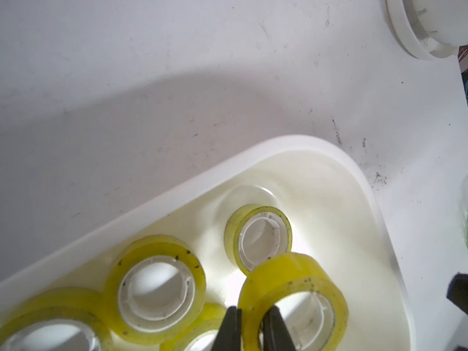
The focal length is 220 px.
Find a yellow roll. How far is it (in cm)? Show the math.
Pixel: (249, 212)
Opposite edges: (226, 251), (286, 216)
Apparent size = √((286 - 226)² + (251 - 216)²) = 69 px
True size ≈ 4.2 cm
Distance = focal length · true size / apparent size = 220 · 4.2 / 69 = 13.4 cm
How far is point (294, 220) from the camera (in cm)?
15.9
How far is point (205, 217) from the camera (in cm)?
13.5
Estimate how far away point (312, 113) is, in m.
0.168
